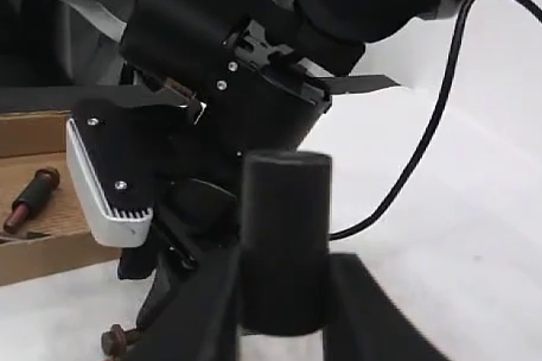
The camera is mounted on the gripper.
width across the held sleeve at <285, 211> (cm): 1.7
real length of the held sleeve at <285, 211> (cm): 3.5
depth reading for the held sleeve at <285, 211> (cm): 11.2
